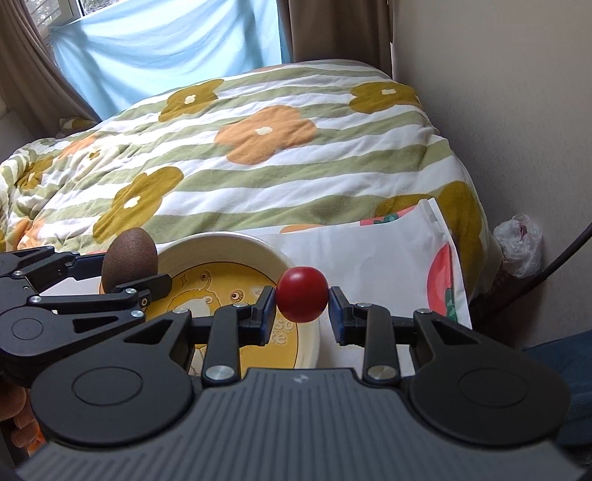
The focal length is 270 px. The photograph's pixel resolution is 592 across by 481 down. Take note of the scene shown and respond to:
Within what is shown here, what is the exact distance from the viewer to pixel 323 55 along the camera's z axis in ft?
3.676

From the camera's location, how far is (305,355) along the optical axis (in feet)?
0.618

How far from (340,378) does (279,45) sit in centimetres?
151.1

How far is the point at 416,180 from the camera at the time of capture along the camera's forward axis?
546mm

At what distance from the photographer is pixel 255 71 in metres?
1.008

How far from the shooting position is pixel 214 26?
1061 millimetres

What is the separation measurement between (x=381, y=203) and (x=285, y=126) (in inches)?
14.73

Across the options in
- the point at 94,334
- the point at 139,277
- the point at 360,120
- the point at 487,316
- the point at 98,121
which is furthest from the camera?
the point at 98,121

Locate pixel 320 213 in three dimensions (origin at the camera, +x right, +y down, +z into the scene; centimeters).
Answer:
(4.0, -2.7, 52.4)

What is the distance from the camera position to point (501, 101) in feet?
1.722

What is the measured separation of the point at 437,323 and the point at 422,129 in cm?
64.7

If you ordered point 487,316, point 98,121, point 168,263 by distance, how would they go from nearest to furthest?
point 168,263 < point 487,316 < point 98,121

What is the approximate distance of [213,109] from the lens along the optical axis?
86.6cm

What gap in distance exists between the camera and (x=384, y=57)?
1.066 m

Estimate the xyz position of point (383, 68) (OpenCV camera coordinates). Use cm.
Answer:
(39.5, -75.2, 110.3)

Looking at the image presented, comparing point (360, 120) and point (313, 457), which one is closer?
point (313, 457)

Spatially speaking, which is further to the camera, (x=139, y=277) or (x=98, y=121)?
(x=98, y=121)

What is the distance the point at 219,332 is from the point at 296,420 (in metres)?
0.043

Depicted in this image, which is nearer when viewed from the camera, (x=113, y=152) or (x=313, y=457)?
(x=313, y=457)

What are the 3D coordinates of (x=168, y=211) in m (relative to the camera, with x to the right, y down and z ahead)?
(-0.295, -0.037, 0.570)

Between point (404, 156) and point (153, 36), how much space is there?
1.357 metres

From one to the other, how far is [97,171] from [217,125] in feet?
1.586

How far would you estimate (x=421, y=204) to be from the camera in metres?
0.258
